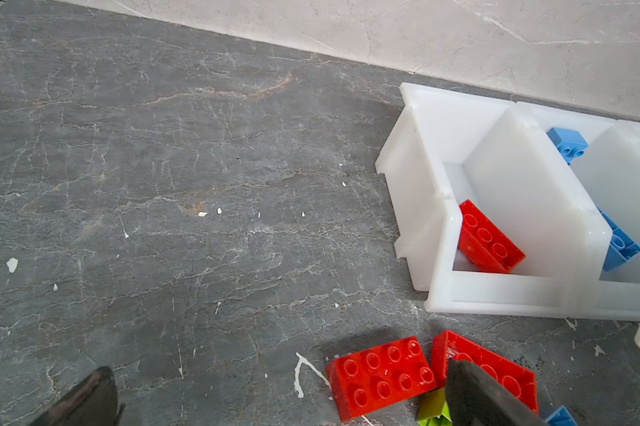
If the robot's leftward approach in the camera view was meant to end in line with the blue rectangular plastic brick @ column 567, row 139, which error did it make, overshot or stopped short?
Overshot.

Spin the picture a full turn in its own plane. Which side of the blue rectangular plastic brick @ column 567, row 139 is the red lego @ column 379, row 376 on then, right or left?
Left.

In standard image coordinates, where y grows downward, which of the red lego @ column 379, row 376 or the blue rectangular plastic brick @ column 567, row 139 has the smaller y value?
The blue rectangular plastic brick.

